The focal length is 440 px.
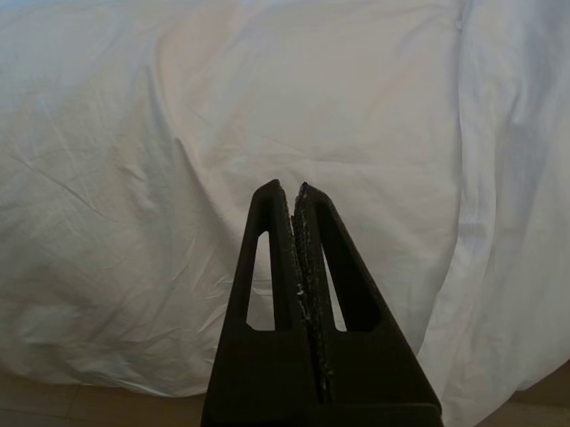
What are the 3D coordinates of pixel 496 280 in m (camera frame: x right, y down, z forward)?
(0.182, 0.058, 0.386)

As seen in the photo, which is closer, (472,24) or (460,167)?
(460,167)

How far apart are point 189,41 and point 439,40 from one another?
27.9 cm

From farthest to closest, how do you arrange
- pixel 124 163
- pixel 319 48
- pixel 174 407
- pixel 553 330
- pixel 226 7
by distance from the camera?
pixel 174 407 > pixel 226 7 > pixel 319 48 > pixel 124 163 > pixel 553 330

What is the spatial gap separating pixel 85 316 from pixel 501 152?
1.590ft

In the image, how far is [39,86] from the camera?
0.449 meters

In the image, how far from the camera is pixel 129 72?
1.466 ft

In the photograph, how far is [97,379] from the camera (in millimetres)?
585

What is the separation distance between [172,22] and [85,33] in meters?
0.097

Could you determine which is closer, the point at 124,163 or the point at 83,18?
the point at 124,163

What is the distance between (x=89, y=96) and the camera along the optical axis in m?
0.443

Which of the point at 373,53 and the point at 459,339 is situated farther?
the point at 373,53

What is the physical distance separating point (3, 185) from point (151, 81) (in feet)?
0.654

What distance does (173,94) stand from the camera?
442 millimetres

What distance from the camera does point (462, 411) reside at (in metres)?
0.400

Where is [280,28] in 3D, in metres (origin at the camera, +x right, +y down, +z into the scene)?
(-0.006, -0.220, 0.518)

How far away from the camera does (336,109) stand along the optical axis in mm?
438

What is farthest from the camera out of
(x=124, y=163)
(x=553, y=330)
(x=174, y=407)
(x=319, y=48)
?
(x=174, y=407)

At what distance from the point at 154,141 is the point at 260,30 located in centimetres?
19.2

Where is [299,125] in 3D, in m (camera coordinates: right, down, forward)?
(0.013, -0.087, 0.433)

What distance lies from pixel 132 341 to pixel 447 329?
34.9 centimetres

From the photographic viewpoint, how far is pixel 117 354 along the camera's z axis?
0.542 m

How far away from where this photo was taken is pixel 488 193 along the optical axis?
39.6cm
